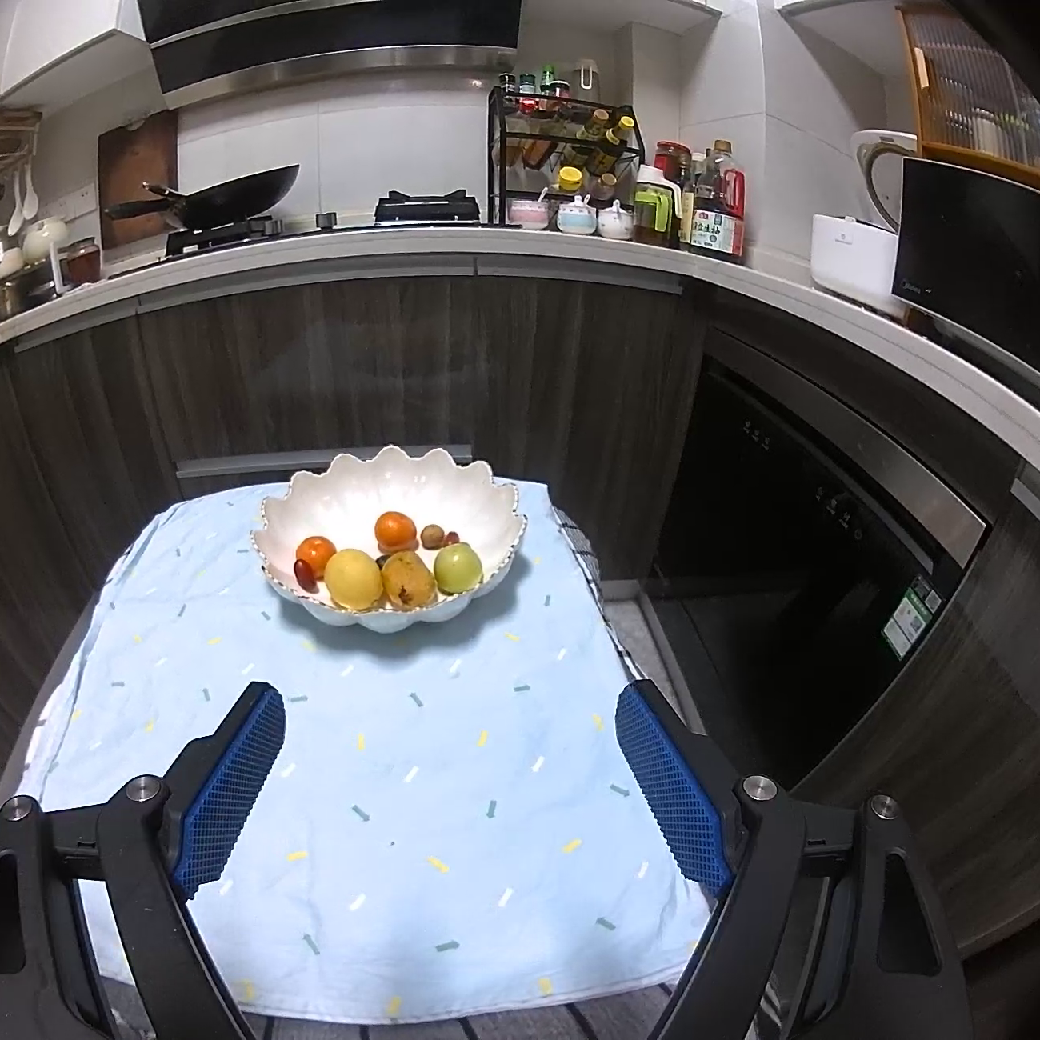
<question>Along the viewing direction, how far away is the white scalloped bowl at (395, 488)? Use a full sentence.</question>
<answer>Looking through the camera, the white scalloped bowl at (395, 488) is about 0.614 m away.</answer>
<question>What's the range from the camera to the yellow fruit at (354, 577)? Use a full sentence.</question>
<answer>The yellow fruit at (354, 577) is at a depth of 0.455 m.</answer>
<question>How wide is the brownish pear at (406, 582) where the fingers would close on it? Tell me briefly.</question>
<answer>The brownish pear at (406, 582) is roughly 0.050 m across.</answer>
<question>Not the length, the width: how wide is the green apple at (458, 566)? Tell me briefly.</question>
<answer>The green apple at (458, 566) is roughly 0.047 m across.</answer>
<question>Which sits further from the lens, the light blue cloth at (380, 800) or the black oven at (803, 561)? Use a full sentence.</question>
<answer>Of the black oven at (803, 561) and the light blue cloth at (380, 800), the one with the larger depth is the black oven.</answer>
